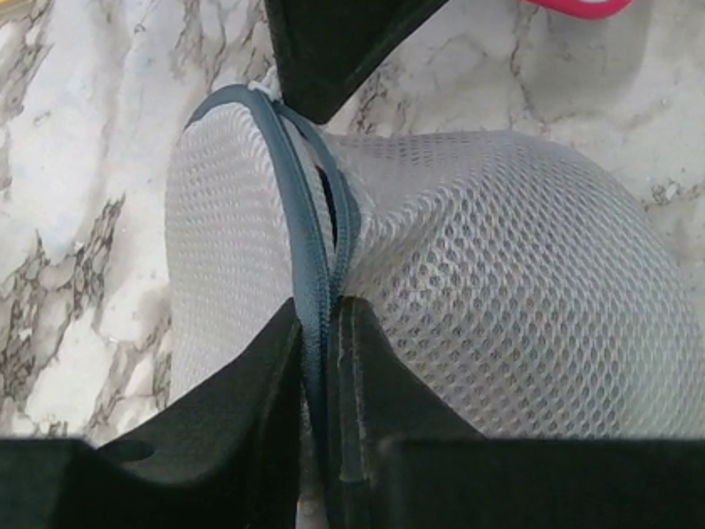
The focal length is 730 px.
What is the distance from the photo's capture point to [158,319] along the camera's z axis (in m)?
0.38

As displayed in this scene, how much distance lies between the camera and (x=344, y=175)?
160 mm

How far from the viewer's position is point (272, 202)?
0.15m

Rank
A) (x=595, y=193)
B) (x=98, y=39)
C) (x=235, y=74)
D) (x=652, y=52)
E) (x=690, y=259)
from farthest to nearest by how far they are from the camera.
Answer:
(x=98, y=39)
(x=235, y=74)
(x=652, y=52)
(x=690, y=259)
(x=595, y=193)

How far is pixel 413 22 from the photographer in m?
0.15

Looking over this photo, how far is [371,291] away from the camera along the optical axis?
0.15 meters

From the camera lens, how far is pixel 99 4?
0.43m

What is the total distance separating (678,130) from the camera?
316mm

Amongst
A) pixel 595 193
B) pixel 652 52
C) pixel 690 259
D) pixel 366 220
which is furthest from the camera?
pixel 652 52

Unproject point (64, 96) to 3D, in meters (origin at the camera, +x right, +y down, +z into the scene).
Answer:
(-0.171, -0.100, 0.426)

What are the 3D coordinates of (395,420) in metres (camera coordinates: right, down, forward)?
(0.005, 0.018, 0.084)

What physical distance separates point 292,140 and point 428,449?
0.13 m

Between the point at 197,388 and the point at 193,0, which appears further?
the point at 193,0

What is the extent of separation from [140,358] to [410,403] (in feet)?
1.01

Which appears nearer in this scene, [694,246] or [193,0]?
[694,246]

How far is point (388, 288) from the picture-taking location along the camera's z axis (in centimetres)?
15.1

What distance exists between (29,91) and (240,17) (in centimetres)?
14.2

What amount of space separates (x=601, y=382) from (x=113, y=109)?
0.33 m

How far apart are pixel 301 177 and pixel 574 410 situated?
3.15 inches

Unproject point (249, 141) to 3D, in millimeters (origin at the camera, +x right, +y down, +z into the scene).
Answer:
(-24, -28, 166)

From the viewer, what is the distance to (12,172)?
1.397ft

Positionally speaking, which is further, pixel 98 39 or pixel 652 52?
pixel 98 39

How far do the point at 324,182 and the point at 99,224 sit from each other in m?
0.28
